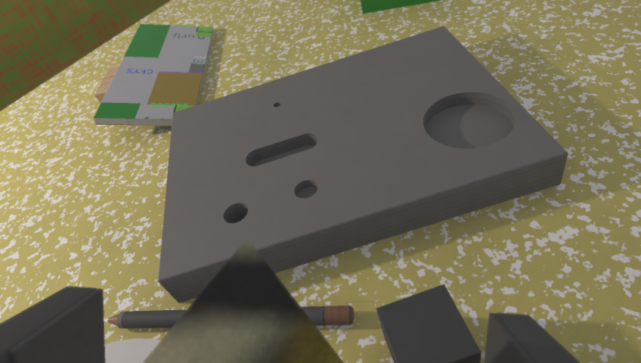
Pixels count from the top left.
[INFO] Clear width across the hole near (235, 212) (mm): 14
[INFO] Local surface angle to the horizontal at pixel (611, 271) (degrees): 0
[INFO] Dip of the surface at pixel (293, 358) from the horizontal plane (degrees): 77
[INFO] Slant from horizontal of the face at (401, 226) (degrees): 90
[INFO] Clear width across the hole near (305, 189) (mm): 13
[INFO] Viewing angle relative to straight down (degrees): 46
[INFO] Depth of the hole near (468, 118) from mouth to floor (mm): 9
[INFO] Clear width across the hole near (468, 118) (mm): 48
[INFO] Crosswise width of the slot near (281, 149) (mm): 15
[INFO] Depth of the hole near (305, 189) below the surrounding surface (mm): 5
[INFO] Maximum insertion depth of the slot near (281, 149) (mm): 9
